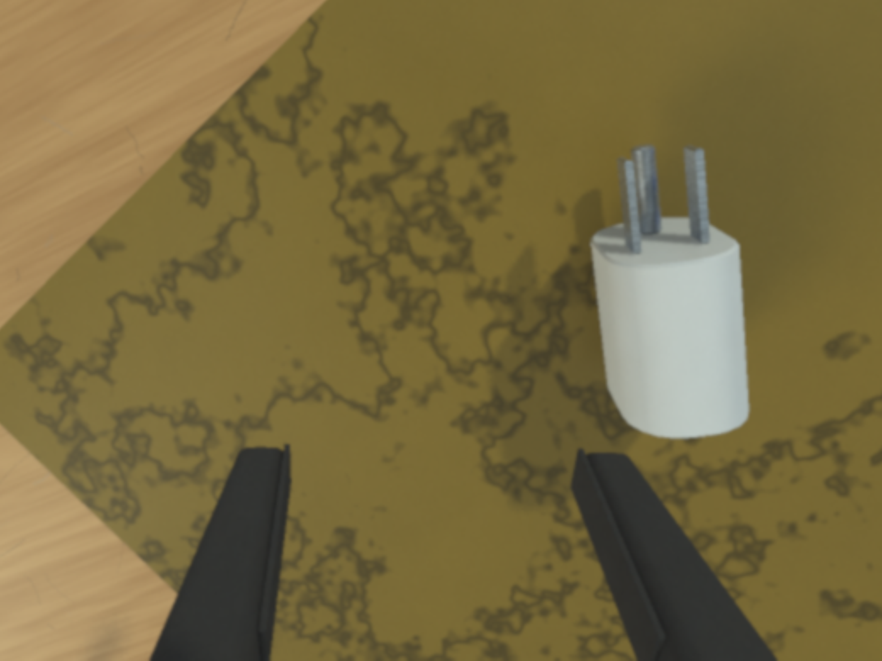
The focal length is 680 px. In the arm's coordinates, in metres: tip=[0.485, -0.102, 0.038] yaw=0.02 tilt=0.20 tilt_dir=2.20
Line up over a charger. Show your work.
Charger: pixel (670, 307)
Spot straight below the gripper: (434, 260)
Error right in the image ≈ 0.045 m
Error up in the image ≈ 0.003 m
Image right, in the arm's axes = (cos(yaw), sin(yaw)) = (cos(0.02), sin(0.02)) = (1.000, 0.020)
Image up, in the arm's axes = (-sin(yaw), cos(yaw)) = (-0.020, 1.000)
Move = error right · image right + error up · image up = 0.045 · (1.000, 0.020) + 0.003 · (-0.020, 1.000) = (0.045, 0.004) m
Goal = tip + move = (0.485, -0.102) + (0.045, 0.004) = (0.530, -0.098) m
Distance to move = √(0.045² + 0.004²) = 0.045 m
Lined up already (within 0.02 m)? 0.045 ≥ 0.02, so no
